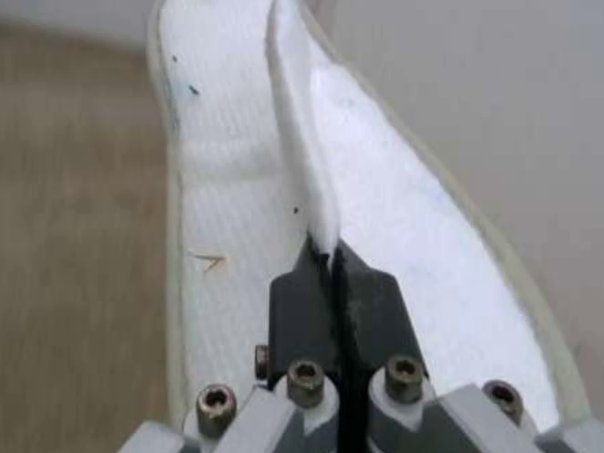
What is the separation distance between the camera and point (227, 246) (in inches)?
6.82

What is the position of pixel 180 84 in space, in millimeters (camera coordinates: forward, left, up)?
(216, 59, 51)

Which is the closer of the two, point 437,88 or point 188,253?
point 188,253

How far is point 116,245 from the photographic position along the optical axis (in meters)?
0.660

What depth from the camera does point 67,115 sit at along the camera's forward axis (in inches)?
30.41

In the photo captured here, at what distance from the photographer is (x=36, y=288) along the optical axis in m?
0.558

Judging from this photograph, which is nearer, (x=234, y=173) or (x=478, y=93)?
(x=234, y=173)

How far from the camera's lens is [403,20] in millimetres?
1092

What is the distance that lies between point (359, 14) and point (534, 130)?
0.503 m

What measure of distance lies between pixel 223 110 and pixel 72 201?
558 mm

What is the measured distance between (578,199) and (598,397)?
272 mm

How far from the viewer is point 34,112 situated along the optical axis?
0.736m

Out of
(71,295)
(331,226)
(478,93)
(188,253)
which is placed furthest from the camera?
(478,93)

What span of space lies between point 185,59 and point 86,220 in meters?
0.515

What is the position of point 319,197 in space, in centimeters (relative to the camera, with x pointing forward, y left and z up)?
(14.5, -0.5, 0.7)

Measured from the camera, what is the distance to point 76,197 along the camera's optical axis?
67.5cm

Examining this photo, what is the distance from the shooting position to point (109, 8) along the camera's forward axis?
0.972 metres

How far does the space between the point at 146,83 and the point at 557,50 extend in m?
0.804

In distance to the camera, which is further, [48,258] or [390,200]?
[48,258]

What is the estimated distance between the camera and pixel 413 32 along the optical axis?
3.523 ft

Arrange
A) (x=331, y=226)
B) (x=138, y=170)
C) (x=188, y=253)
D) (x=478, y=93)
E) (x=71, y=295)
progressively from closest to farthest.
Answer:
(x=331, y=226)
(x=188, y=253)
(x=71, y=295)
(x=138, y=170)
(x=478, y=93)

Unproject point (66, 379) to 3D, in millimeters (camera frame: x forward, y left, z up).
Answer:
(509, 281, -136)

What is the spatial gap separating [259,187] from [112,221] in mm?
569
